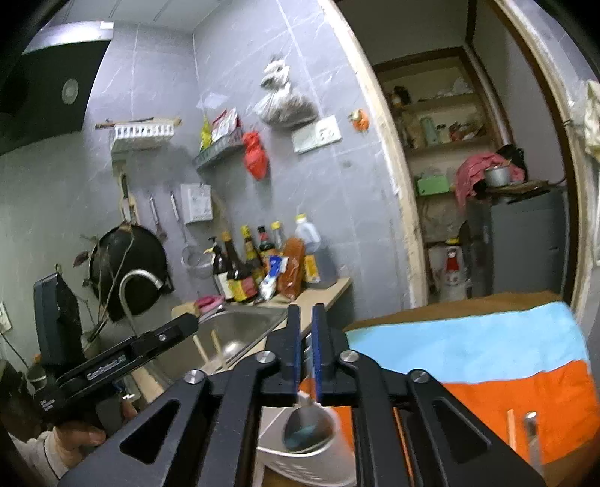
- the spot at pixel <458, 106> distance to camera: 1302 mm.
- distance from camera to the orange-and-blue cloth at <469, 356>: 267 mm.
- the orange-and-blue cloth at <469, 356> distance from the spoon at <308, 427>: 302 mm.
- Euclidean the spot at pixel <426, 177>–the spot at pixel <458, 106>: 756 mm.
- front-most of the spoon at <308, 427>, the spot at pixel <426, 177>: The spoon at <308, 427>.
- proximity winner the spot at pixel <410, 199> vs the spot at pixel <181, 148>: The spot at pixel <410, 199>.
- true distance the spot at pixel <410, 199> to the spot at pixel <292, 326>: 674 mm.
- the spot at pixel <196, 242> distance to camera: 882 mm.
